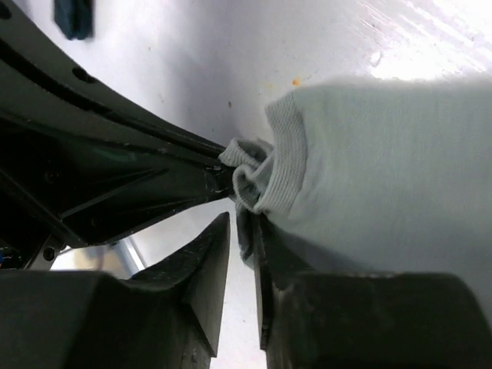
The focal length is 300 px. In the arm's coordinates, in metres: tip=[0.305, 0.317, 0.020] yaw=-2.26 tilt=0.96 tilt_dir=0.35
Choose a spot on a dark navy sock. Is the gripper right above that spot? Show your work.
Dark navy sock: pixel (75, 16)
Where the gripper would land: (255, 214)
Offset right in the picture ≈ -0.222 m
Offset up in the picture ≈ 0.101 m
Picture right, in the arm's axes = (cos(yaw), sin(yaw)) = (cos(-2.26), sin(-2.26)) = (-0.636, -0.772)
Picture up, in the arm's axes = (-sin(yaw), cos(yaw)) = (0.772, -0.636)
Move = offset right × picture right + offset up × picture up = -0.222 × (-0.636, -0.772) + 0.101 × (0.772, -0.636) = (0.219, 0.107) m
Goal = tip + move = (0.305, 0.317) + (0.219, 0.107) = (0.524, 0.424) m
Distance to move = √(0.219² + 0.107²) = 0.244 m
Lined up (within 0.02 m)? 0.244 ≥ 0.02, so no
